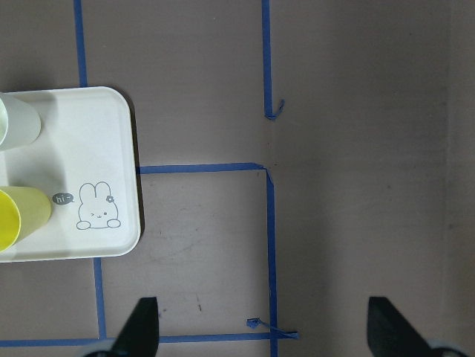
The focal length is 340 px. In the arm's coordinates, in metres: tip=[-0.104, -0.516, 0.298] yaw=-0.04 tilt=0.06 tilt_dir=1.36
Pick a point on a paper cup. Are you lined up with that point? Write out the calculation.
Paper cup: pixel (20, 123)
Where the gripper would land: (248, 210)
Error right in the image ≈ -0.267 m
Error up in the image ≈ 0.115 m
Image right, in the arm's axes = (cos(yaw), sin(yaw)) = (cos(-0.04), sin(-0.04)) = (0.999, -0.040)
Image up, in the arm's axes = (-sin(yaw), cos(yaw)) = (0.040, 0.999)
Move = error right × image right + error up × image up = -0.267 × (0.999, -0.040) + 0.115 × (0.040, 0.999) = (-0.262, 0.126) m
Target = tip + move = (-0.104, -0.516) + (-0.262, 0.126) = (-0.366, -0.390) m
Length of the move = √((-0.262)² + 0.126²) = 0.291 m
Lined up (within 0.02 m)? 0.291 ≥ 0.02, so no
